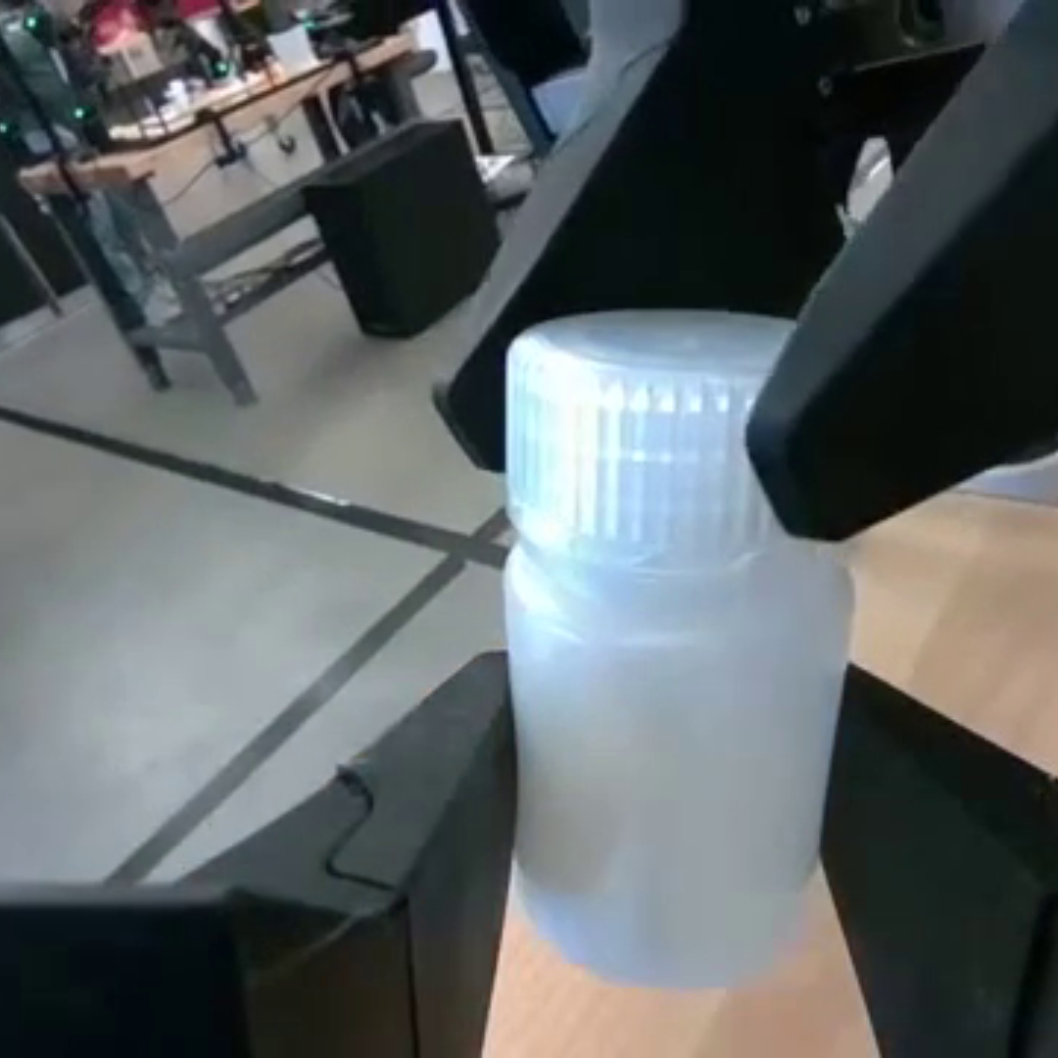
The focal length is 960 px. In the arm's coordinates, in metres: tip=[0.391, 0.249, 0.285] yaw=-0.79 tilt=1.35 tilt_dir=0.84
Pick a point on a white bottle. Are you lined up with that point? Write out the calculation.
White bottle: at (671, 677)
Going straight down, the gripper lands at: (679, 703)
Offset right in the picture ≈ 0.002 m
Offset up in the picture ≈ -0.019 m (measured in the arm's xy plane; from this camera angle, the point appears above the landing spot)
Picture right, in the arm's axes = (cos(yaw), sin(yaw)) = (cos(-0.79), sin(-0.79)) = (0.704, -0.710)
Picture up, in the arm's axes = (-sin(yaw), cos(yaw)) = (0.710, 0.704)
Move = offset right × picture right + offset up × picture up = 0.002 × (0.704, -0.710) + (-0.019) × (0.710, 0.704) = (-0.012, -0.015) m
Target = tip + move = (0.391, 0.249) + (-0.012, -0.015) = (0.379, 0.234) m
Distance to move = √((-0.012)² + (-0.015)²) = 0.019 m
Lined up (within 0.02 m)? 0.019 < 0.02, so yes
